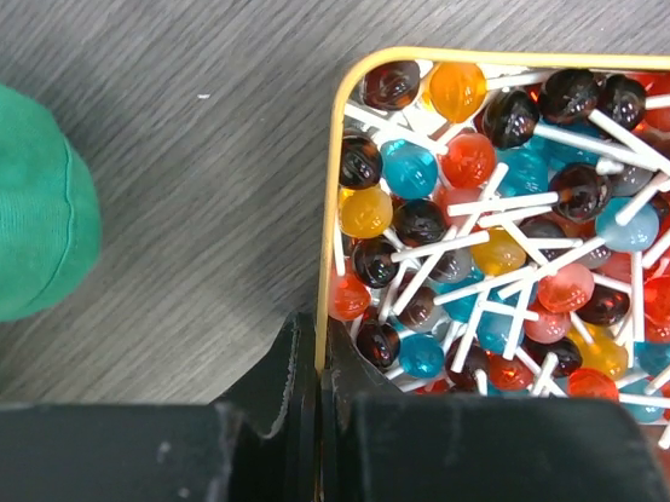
(1) whats closer to the camera point (231, 220) or point (491, 479)
Return JSON.
Solution: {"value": "point (491, 479)"}
(2) whats closer to the camera point (585, 242) or point (390, 56)
Return JSON.
Solution: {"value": "point (390, 56)"}
(3) whats closer to the camera point (213, 208) or point (593, 119)
Return JSON.
Solution: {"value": "point (593, 119)"}
(4) Distance of point (512, 315) from the lens in mm? Return JSON.
Solution: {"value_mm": 140}
(5) Point (593, 119) to point (585, 242), how far in mm? Return JSON.
Solution: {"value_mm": 34}
(6) Work out how far point (491, 479) is from point (512, 315). Give it in mm. Return JSON.
Solution: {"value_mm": 118}
(7) Work out how far point (213, 208) is from point (390, 56). Give it in mm. Return JSON.
Solution: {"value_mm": 66}
